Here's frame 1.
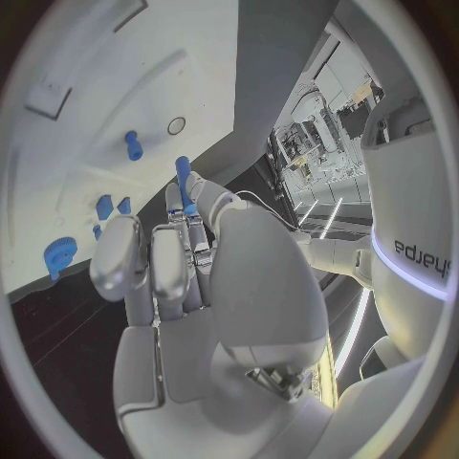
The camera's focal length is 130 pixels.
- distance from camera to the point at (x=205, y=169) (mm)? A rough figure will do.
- 306 millimeters
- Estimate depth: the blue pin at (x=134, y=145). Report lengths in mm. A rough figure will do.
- 85 millimeters
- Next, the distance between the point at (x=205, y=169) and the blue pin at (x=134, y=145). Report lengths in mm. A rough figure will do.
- 230 millimeters
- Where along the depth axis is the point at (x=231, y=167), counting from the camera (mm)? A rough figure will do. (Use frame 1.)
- 433 millimeters
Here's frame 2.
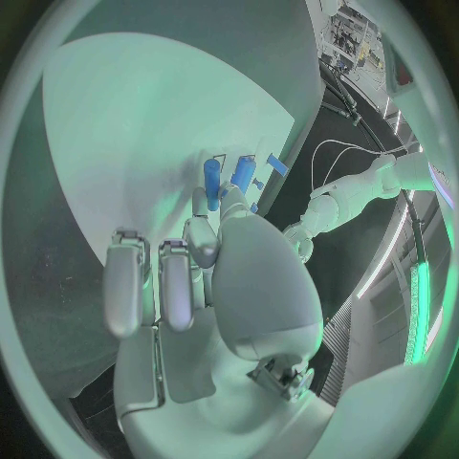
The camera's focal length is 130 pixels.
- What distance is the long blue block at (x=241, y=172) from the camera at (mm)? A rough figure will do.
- 141 millimeters
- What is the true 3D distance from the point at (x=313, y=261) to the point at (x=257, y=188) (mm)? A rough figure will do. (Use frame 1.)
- 396 millimeters
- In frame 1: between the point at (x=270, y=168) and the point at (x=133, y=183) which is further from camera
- The point at (x=270, y=168)
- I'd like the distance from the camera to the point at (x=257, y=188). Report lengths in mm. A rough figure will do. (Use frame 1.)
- 652 millimeters
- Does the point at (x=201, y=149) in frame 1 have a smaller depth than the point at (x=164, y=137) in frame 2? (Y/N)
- N
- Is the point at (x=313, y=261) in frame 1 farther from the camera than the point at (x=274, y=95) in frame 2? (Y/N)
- Y
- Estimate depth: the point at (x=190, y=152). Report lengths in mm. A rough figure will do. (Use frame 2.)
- 101 millimeters
